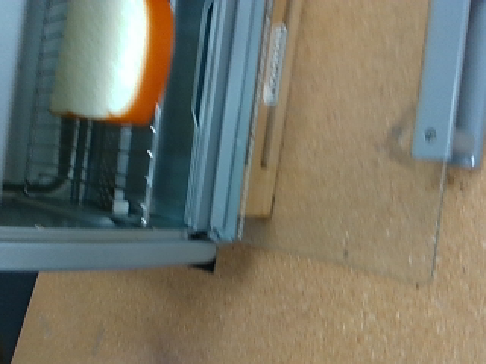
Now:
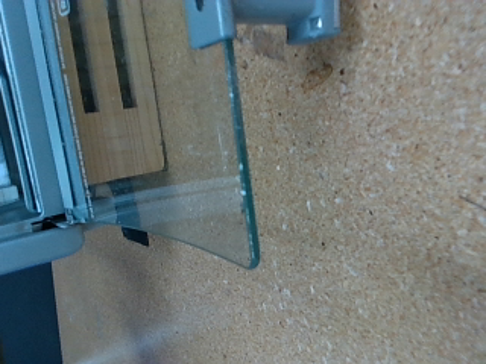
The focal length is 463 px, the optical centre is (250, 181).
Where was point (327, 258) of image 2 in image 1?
[418, 295]
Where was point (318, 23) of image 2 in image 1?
[471, 157]
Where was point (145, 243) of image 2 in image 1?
[210, 270]
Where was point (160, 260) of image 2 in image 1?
[224, 285]
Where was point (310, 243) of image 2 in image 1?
[405, 284]
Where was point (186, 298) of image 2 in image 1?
[248, 318]
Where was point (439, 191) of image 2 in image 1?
out of view
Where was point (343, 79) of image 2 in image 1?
[461, 188]
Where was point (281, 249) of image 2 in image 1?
[375, 286]
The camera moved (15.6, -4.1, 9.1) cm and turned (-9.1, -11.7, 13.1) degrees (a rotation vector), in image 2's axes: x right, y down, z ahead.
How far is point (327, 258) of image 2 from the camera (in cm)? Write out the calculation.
Match in image 1: (418, 295)
Lens distortion: small
Corrected for the turn = (418, 295) rotated by (9.1, 11.7, -13.1) degrees = (545, 172)
Disparity in x = 545 - 327 = 218 px
Pixels from centre = 545 - 250 = 295 px
Depth = (focal length × move right - pixels from centre × move ahead) / disparity = (463 × 15.6 - 295 × 9.1) / 218 = (7222.8 - 2684.5) / 218 = 4538.3 / 218 = 20.8 cm
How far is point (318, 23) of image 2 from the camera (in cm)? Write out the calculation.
Match in image 1: (471, 157)
Lens distortion: small
Corrected for the turn = (471, 157) rotated by (9.1, 11.7, -13.1) degrees = (588, 4)
Disparity in x = 588 - 318 = 270 px
Pixels from centre = 588 - 250 = 338 px
Depth = (focal length × move right - pixels from centre × move ahead) / disparity = (463 × 15.6 - 338 × 9.1) / 270 = (7222.8 - 3075.8) / 270 = 4147 / 270 = 15.4 cm
